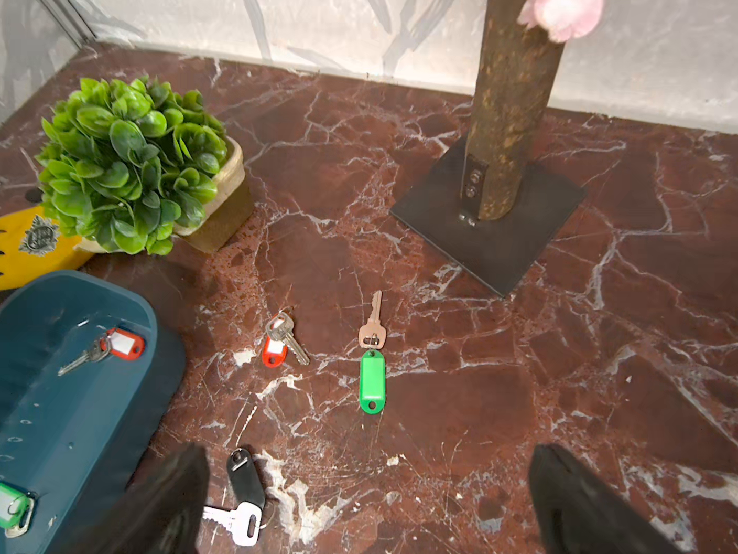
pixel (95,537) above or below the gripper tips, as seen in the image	Below
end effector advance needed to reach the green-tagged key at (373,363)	6.9 inches
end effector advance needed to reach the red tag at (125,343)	8.1 inches
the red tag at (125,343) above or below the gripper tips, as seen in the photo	Above
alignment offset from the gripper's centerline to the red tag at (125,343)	Left: 9.3 inches, down: 5.4 inches
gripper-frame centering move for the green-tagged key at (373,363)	Right: 0.1 inches, down: 5.1 inches
